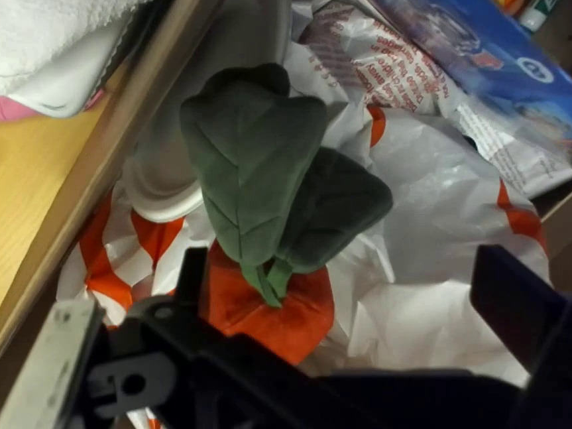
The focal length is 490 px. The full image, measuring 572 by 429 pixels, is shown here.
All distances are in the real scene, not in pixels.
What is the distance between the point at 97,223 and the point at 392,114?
194 mm

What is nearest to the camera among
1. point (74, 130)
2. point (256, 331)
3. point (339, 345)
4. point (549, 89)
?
point (549, 89)

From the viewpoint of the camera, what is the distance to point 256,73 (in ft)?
0.670

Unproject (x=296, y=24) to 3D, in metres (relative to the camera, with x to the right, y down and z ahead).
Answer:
(0.005, -0.101, 0.259)

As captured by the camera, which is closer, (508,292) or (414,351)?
(508,292)

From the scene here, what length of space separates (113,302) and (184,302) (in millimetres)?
161

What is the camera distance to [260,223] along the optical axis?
199mm

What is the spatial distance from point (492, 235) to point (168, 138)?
201 mm

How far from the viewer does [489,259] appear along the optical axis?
15.5cm

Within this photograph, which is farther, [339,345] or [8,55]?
[339,345]

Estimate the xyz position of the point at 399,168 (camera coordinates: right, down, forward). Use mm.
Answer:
(67, -27, 296)

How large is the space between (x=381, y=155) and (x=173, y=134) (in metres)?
0.130

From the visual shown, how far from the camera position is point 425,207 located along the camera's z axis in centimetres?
29.2

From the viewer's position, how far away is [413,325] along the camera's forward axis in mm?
264

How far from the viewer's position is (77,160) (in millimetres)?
369

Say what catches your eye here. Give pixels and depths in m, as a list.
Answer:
- radish [295, 325]: 0.244 m

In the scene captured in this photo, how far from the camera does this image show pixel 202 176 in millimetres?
201

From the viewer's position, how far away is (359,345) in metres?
0.297
